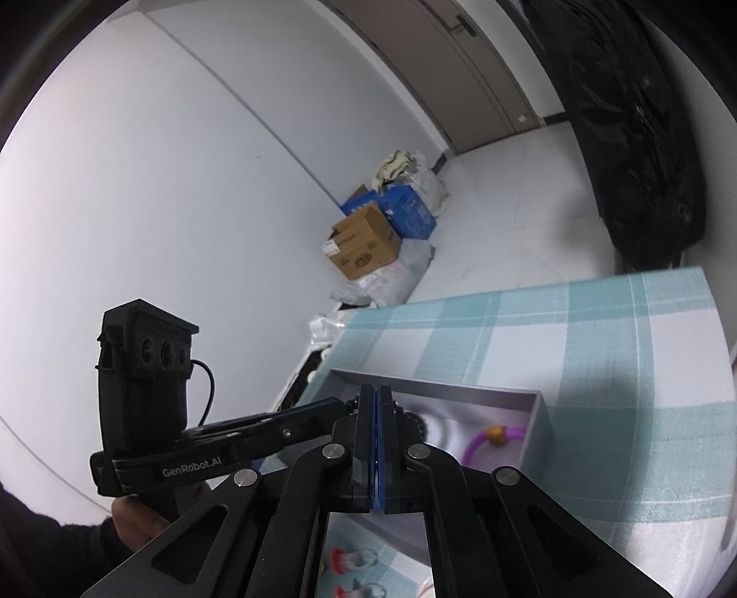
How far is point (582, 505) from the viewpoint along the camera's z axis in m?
0.103

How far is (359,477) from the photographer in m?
0.070

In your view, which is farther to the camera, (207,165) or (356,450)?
(207,165)

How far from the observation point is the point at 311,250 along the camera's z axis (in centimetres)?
123.5

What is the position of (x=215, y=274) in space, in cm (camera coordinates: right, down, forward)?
(-60.5, -17.0, 94.8)

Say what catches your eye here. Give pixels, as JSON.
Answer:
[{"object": "purple ring", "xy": [479, 441]}]

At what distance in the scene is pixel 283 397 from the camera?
1112mm

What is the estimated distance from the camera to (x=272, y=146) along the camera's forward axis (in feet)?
3.576

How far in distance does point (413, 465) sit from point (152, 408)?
0.487ft

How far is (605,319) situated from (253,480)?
241 millimetres

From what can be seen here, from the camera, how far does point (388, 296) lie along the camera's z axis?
1087 millimetres

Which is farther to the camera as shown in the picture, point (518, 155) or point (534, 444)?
point (518, 155)

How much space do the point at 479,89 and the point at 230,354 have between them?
7.895 feet

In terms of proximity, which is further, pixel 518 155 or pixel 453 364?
pixel 518 155

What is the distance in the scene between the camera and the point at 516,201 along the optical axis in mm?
1132

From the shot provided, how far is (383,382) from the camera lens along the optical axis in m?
0.212

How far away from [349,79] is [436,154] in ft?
3.231

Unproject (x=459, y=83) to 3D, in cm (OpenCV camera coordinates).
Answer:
(65.4, -183.7, 156.4)
